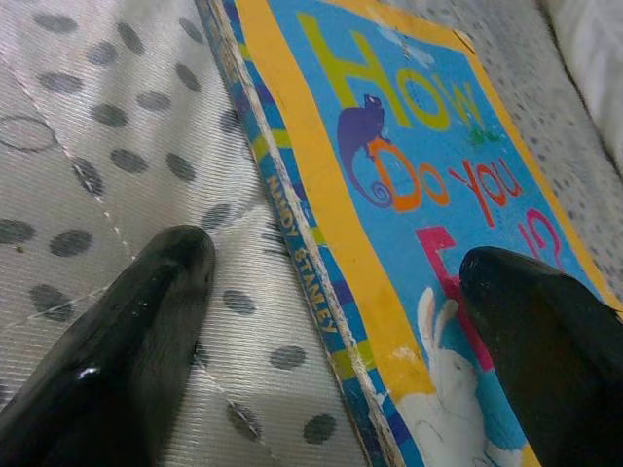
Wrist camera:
> What's the distance from my viewpoint to point <399, 357> in meters? Reply in plain English.
The camera sees point <399, 357> at a depth of 0.093 m.
> In this picture, how far from the camera is point <515, 130> in meters? Reply in plain English.
The distance from the camera to point <515, 130> is 0.210 m.
> Depth estimate for point <91, 149>, please. Measure in meters. Reply in plain English.
The distance between the camera and point <91, 149> comes out to 0.090 m.
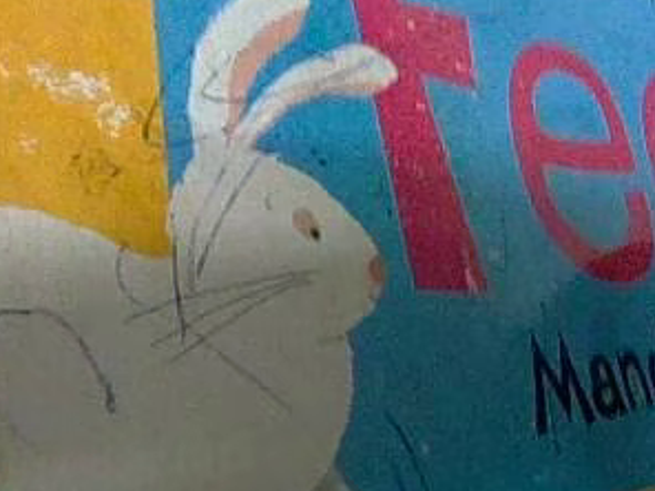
> What's the distance from my viewpoint to point <607, 224> in meters? Reply in plain English.
The camera sees point <607, 224> at a depth of 0.101 m.
> In this picture, how far from the camera is point <184, 242> in meters? Reply in plain English.
The distance from the camera to point <184, 242> is 0.072 m.
> Depth estimate for point <359, 189>, please. Measure in meters. Reply in plain English.
The distance between the camera and point <359, 189> comes out to 0.082 m.
